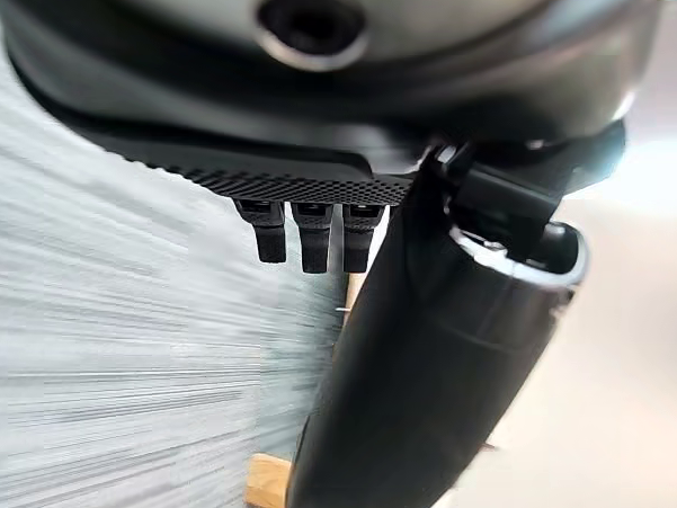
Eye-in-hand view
<question>From this vantage point, how far off is the spot at pixel (562, 304)?</question>
<answer>Estimated at 6.1 cm.</answer>
<question>Compare the spot at pixel (531, 330) with the spot at pixel (398, 188): which one is closer to the camera?</question>
<answer>The spot at pixel (531, 330), by the look of it.</answer>
<question>If I'm looking through this camera, how far away is the spot at pixel (513, 336)?</question>
<answer>Maybe 6.2 cm.</answer>
<question>What is the depth value of the spot at pixel (429, 270)?</question>
<answer>Roughly 6.3 cm.</answer>
<question>Estimate depth: the spot at pixel (305, 162).</question>
<answer>The depth is 6.8 cm.</answer>
<question>What's the 3D distance the spot at pixel (562, 304) to the spot at pixel (398, 188)?</question>
<answer>That's roughly 4.2 cm.</answer>
<question>What's the camera's distance to the spot at pixel (412, 433)?</question>
<answer>Estimated at 7.3 cm.</answer>
